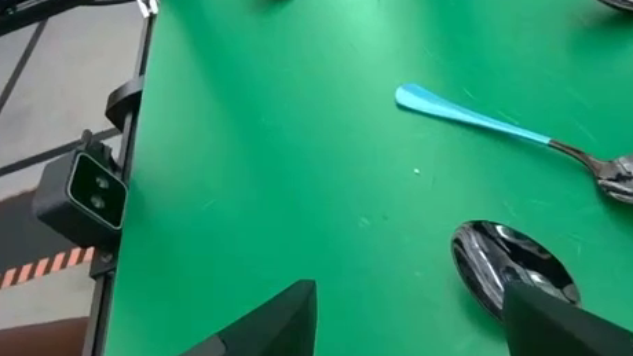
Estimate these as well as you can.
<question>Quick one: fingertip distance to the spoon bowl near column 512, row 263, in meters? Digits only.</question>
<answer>0.094</answer>
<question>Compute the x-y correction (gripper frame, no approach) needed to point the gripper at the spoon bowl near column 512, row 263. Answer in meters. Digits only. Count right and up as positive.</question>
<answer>(0.050, -0.028)</answer>
